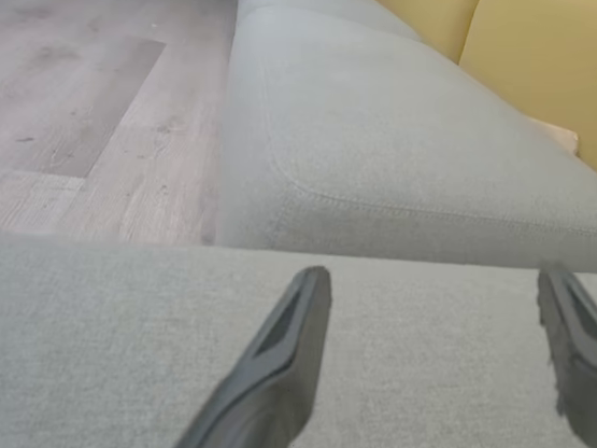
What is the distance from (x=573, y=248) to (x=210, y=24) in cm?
253.2

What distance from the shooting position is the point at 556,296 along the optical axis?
3.37 inches

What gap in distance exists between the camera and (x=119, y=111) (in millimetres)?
1523

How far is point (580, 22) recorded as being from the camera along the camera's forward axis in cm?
96.6

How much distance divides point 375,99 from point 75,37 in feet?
5.349

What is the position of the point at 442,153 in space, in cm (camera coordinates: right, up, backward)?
(17.7, 8.9, -63.7)

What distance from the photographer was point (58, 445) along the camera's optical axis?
209mm

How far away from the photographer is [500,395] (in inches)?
9.90

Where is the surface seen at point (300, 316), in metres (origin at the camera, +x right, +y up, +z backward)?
(0.001, -0.016, -0.091)

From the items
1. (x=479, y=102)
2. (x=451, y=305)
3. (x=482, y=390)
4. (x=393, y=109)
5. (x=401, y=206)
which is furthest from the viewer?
(x=479, y=102)

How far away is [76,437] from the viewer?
0.213 metres

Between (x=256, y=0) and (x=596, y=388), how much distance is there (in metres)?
1.670

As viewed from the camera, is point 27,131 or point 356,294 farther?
point 27,131

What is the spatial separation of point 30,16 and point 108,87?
74.8cm

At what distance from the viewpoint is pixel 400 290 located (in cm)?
34.1

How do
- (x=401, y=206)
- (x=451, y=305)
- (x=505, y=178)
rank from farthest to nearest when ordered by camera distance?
1. (x=505, y=178)
2. (x=401, y=206)
3. (x=451, y=305)

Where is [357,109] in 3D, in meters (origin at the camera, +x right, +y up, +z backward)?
(0.080, 0.155, -0.716)

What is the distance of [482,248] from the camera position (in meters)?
0.564

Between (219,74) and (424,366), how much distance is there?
1.903m

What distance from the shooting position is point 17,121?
136.3cm

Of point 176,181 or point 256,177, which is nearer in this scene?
point 256,177

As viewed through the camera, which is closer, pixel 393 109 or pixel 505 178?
pixel 505 178

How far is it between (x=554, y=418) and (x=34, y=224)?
94.9 cm
